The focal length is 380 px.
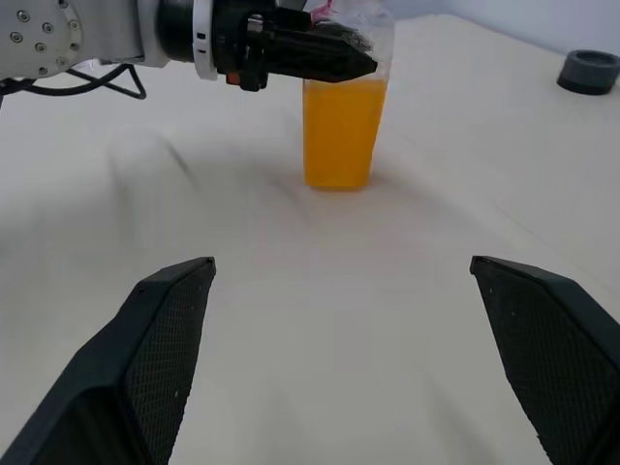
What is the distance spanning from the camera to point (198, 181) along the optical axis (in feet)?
1.086

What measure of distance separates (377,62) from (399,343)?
178mm

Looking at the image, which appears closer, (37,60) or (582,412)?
(582,412)

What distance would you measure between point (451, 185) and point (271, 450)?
0.251 m

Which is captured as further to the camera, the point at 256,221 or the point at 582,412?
the point at 256,221

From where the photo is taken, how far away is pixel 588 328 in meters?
0.063

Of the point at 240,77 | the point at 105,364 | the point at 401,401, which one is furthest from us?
the point at 240,77

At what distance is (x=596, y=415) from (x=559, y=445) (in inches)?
0.49

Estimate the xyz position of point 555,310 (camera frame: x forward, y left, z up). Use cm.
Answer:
(7.0, -4.6, -1.4)

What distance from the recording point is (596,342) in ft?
0.201

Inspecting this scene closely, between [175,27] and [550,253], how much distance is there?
0.292m

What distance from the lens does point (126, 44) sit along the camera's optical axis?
0.241 metres

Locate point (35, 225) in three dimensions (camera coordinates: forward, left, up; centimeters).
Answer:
(29.3, 20.8, 0.7)

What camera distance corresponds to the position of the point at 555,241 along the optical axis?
0.888 ft

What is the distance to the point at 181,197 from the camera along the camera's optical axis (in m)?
0.315

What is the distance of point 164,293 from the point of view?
73 mm

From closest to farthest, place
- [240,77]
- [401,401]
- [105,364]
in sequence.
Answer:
[105,364] < [401,401] < [240,77]

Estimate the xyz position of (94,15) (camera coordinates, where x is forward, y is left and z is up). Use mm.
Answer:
(224, 124, 130)

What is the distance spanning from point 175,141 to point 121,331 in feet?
1.140

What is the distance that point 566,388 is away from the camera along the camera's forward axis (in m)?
0.067

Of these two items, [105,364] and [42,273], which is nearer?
[105,364]

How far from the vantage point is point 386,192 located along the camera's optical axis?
31.9 cm
